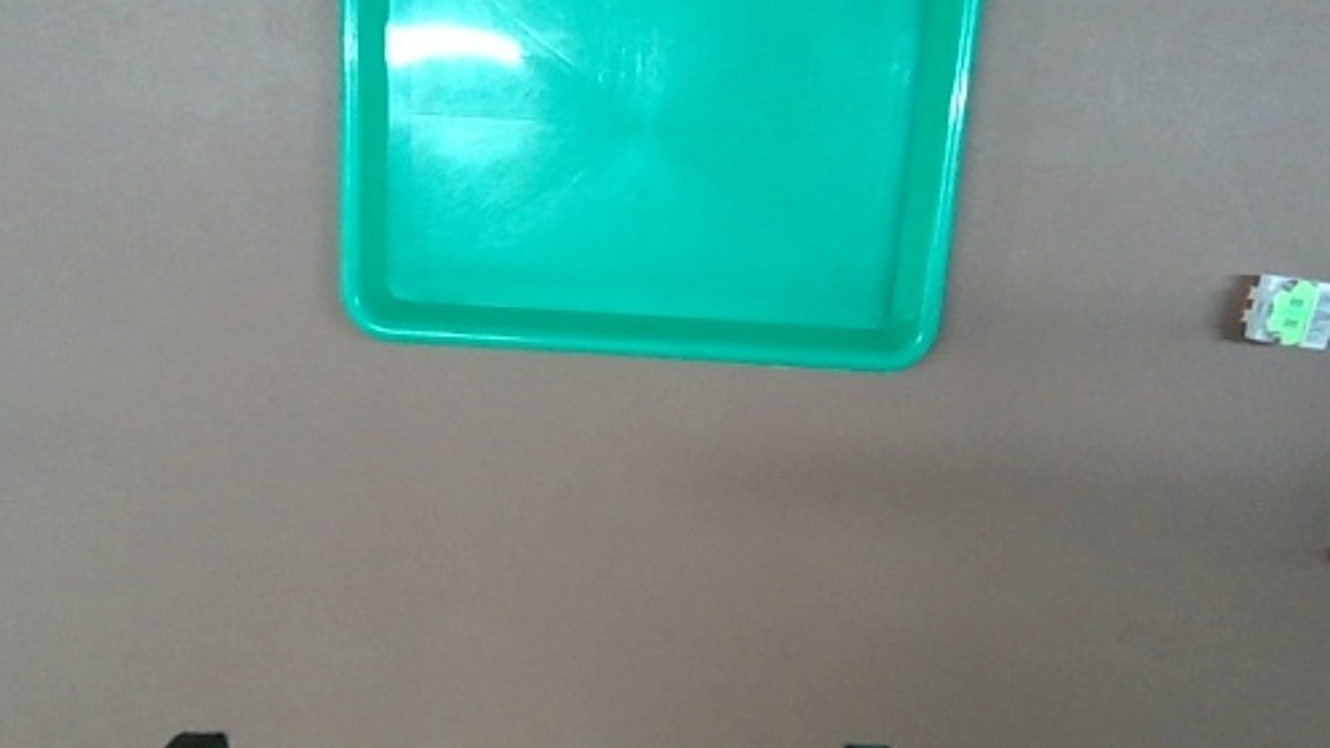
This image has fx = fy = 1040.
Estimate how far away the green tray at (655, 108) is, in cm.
56.3
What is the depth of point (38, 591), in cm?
65.9
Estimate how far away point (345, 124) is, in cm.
56.3
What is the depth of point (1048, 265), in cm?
59.5
